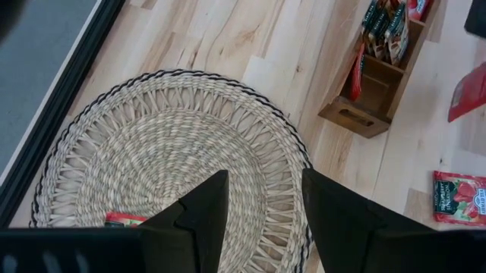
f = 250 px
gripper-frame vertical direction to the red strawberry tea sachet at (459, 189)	down
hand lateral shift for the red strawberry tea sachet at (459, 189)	right: 26.4 centimeters
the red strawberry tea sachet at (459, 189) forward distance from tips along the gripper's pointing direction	17.4 centimeters
